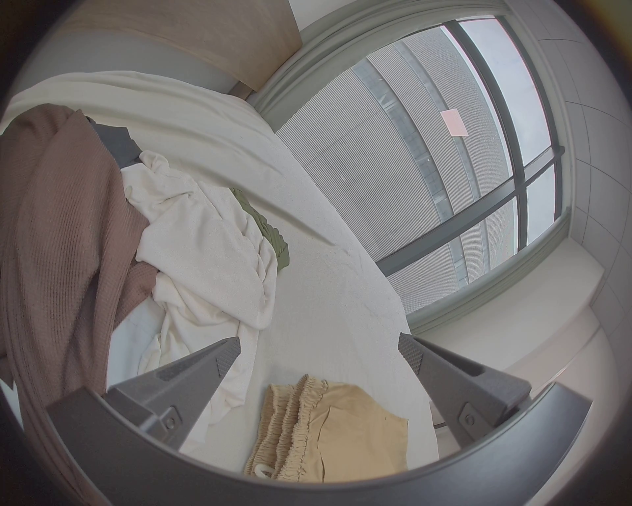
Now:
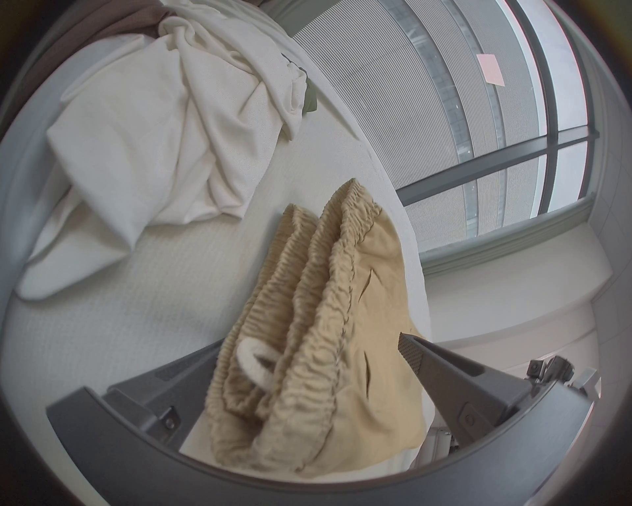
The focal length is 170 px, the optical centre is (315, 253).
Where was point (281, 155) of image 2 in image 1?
[261, 342]
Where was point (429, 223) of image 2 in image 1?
[416, 285]
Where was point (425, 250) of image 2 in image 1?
[414, 310]
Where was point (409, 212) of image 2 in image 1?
[395, 279]
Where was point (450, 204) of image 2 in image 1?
[432, 264]
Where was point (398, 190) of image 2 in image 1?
[381, 259]
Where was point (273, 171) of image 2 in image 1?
[257, 359]
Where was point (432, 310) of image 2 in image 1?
hidden
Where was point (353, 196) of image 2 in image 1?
[305, 391]
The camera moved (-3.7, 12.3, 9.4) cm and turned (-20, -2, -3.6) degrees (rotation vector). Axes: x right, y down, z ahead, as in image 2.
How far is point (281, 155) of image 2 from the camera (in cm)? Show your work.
Match in image 1: (261, 342)
Lens distortion: too large to triangulate
Depth by eye ≈ 14.1 cm
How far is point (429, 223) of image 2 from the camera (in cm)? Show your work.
Match in image 1: (416, 285)
Lens distortion: too large to triangulate
Depth by eye ≈ 138.5 cm
